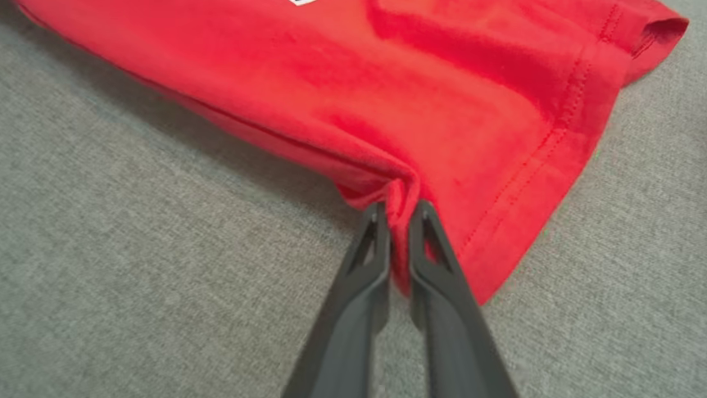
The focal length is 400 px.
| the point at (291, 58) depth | 146 mm |
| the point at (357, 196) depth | 133 mm |
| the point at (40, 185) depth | 144 mm |
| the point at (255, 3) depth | 150 mm |
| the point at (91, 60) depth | 168 mm |
